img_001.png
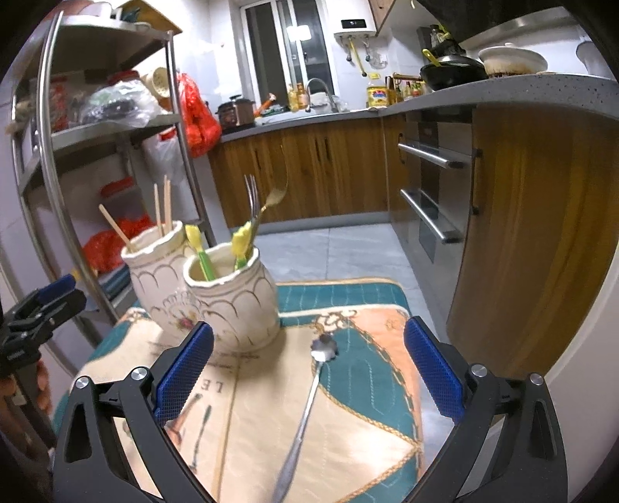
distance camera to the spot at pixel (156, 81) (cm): 80.6
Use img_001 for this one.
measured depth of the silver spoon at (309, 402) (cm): 17.8
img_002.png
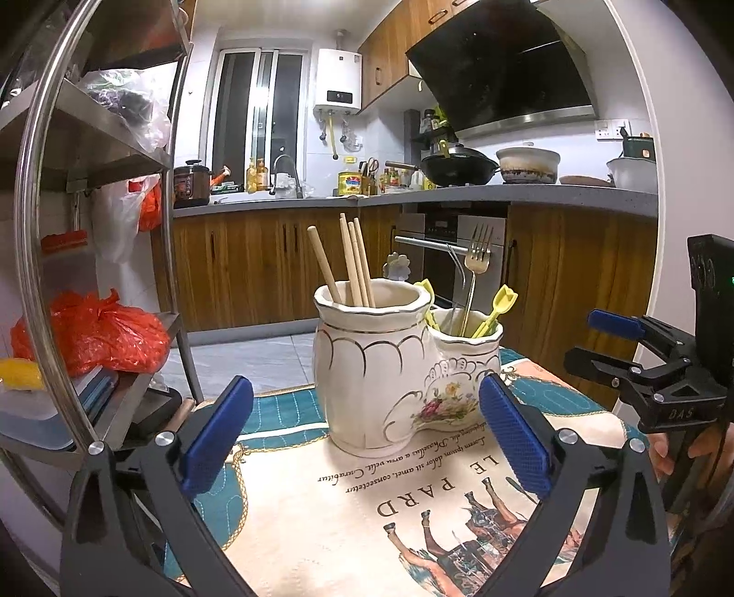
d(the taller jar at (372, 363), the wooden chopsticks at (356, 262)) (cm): 9.5
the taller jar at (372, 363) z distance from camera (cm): 17.6
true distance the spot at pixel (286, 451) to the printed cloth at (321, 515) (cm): 7.1
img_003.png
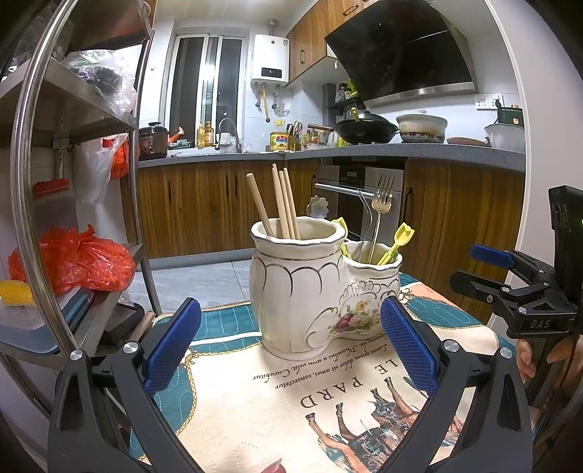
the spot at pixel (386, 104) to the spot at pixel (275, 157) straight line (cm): 88.8
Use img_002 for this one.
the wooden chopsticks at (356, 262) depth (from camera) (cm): 23.7
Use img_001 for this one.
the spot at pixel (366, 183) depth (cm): 149.4
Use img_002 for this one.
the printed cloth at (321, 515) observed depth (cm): 15.2
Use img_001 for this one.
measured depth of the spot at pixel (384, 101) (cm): 141.3
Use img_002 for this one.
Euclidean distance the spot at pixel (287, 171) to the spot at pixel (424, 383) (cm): 205.8
